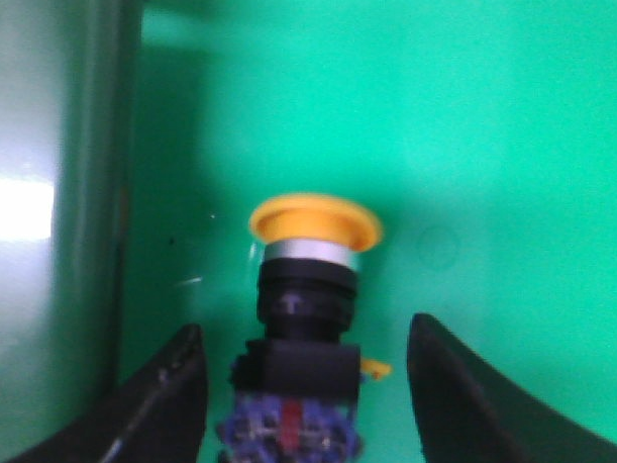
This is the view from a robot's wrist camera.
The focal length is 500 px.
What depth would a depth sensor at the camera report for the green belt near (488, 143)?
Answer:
~18.7 centimeters.
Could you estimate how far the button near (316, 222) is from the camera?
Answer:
~12.5 centimeters.
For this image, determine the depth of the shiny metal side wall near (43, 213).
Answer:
~9.9 centimeters.
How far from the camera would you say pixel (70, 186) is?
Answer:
~10.0 centimeters.
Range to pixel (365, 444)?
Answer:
~16.6 centimeters.
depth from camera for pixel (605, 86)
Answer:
~19.5 centimeters.
